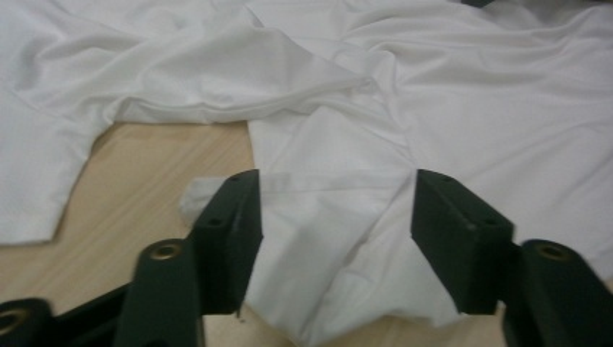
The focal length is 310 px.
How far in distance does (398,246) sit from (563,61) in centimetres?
23.1

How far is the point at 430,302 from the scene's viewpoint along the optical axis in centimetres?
14.8

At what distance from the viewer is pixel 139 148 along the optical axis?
185mm

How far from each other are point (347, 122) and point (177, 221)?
11.7 cm

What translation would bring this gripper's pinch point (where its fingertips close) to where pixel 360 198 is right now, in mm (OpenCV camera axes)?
(21, 7, 62)

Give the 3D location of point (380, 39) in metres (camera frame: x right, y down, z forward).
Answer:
(0.061, -0.110, 0.257)

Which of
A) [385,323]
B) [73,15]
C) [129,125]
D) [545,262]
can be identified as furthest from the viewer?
[73,15]

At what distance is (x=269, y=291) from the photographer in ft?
0.480

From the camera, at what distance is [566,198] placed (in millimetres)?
186

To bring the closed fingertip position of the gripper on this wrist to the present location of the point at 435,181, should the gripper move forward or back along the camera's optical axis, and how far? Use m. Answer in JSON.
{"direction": "back", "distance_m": 0.021}

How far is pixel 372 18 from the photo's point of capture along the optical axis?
281mm

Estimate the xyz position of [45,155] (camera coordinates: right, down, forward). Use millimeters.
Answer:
(-147, -10, 175)

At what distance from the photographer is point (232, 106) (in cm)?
20.1

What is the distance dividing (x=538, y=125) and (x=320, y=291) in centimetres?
19.3

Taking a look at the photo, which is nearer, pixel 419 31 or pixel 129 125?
pixel 129 125

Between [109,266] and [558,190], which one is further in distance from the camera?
[558,190]

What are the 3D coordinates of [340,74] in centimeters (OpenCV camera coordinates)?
(2.4, -7.0, 22.1)

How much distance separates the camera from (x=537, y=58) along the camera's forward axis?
0.257 meters

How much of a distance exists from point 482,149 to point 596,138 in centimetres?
8.8

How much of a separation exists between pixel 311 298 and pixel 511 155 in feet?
0.515

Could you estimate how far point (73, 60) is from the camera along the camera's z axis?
0.717 ft

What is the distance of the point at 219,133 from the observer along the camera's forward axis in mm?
194

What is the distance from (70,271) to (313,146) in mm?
139

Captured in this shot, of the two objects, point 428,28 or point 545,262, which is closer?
point 545,262

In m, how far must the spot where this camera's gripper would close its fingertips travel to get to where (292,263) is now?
0.057

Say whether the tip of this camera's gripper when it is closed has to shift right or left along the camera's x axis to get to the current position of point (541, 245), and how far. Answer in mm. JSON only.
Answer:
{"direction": "right", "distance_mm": 42}

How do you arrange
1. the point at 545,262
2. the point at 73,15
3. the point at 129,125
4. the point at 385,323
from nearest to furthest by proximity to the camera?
1. the point at 545,262
2. the point at 385,323
3. the point at 129,125
4. the point at 73,15
